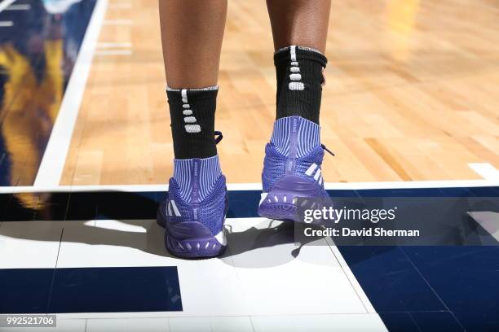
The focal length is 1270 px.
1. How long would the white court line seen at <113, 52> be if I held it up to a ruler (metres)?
0.12
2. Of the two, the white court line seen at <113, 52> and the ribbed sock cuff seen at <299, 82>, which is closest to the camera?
ribbed sock cuff
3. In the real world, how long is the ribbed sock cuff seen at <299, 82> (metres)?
0.12
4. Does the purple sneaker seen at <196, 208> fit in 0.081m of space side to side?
No
